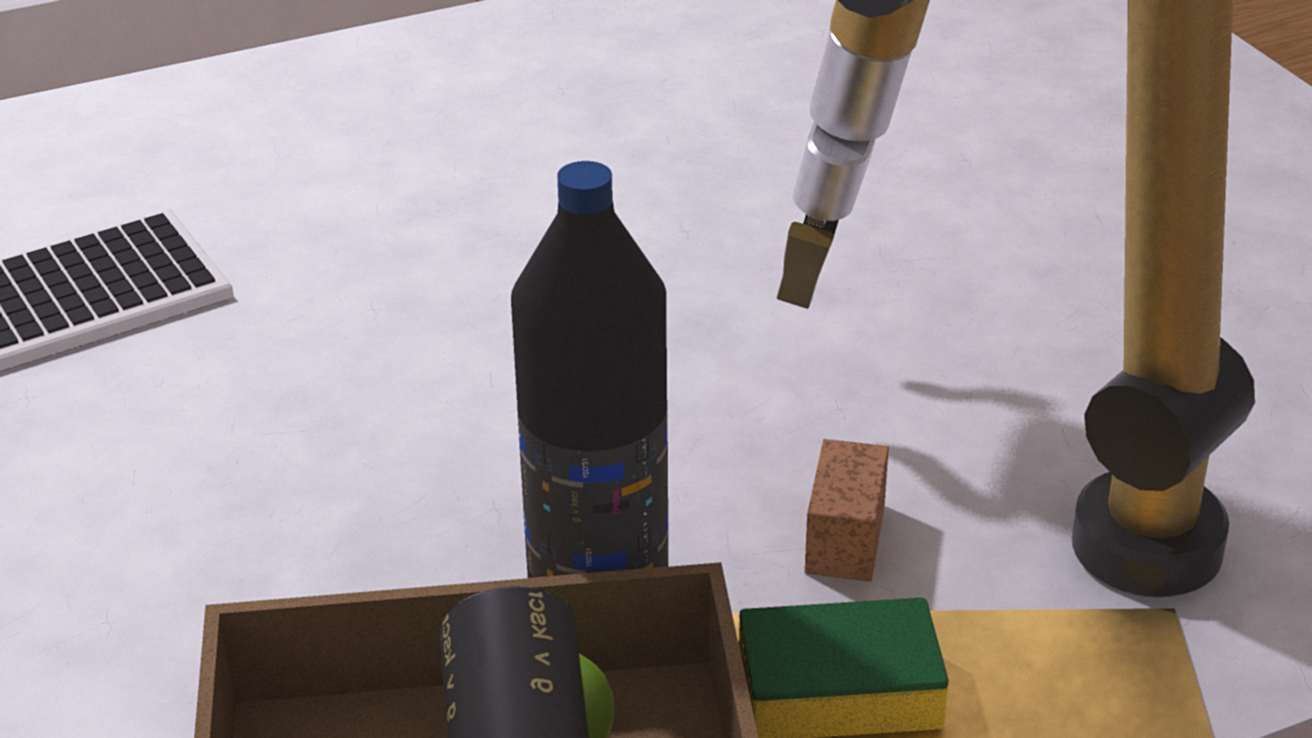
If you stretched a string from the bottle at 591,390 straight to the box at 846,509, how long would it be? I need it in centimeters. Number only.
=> 23
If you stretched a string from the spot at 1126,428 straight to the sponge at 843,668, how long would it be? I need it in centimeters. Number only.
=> 23
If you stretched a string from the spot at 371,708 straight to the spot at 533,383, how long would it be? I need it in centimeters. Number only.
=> 23
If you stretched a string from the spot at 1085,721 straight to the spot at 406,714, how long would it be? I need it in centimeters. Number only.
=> 40
